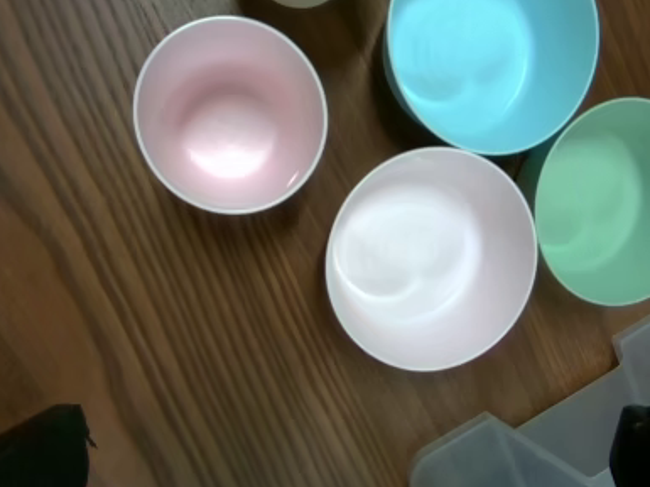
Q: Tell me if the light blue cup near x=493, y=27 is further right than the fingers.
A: Yes
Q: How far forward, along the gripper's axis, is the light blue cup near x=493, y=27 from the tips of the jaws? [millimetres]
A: 275 mm
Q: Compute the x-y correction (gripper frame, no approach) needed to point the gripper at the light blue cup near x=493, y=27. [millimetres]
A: Right 83 mm, up 41 mm
